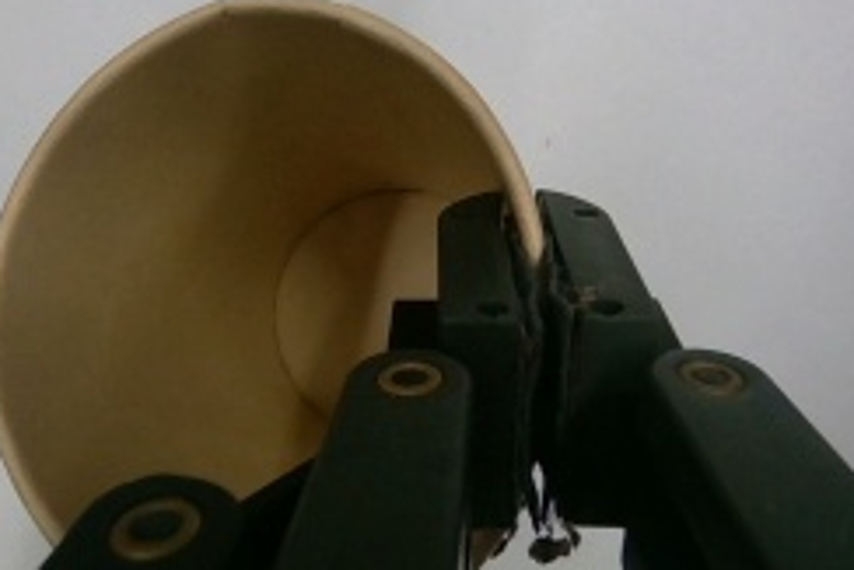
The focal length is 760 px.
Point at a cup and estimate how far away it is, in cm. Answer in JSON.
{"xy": [211, 250], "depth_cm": 15.7}
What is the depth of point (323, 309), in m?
0.19
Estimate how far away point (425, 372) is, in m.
0.07
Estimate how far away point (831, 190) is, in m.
0.20
